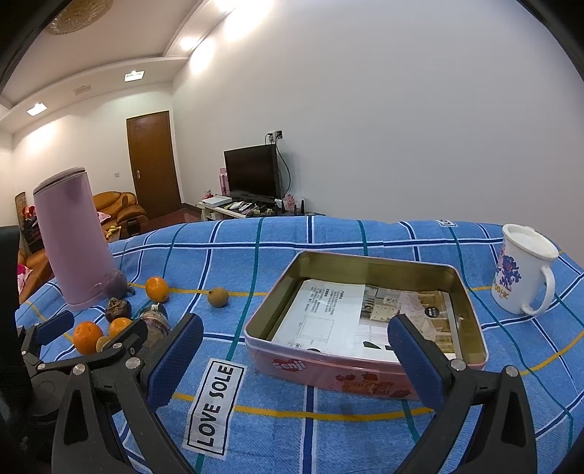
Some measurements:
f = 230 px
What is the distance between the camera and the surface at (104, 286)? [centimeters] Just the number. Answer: 25.7
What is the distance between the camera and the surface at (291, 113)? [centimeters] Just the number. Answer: 151.1
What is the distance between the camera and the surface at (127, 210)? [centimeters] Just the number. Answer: 266.3
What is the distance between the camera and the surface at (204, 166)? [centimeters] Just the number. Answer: 288.6
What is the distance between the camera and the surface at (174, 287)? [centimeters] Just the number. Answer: 30.4
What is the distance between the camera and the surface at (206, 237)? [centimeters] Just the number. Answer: 35.1
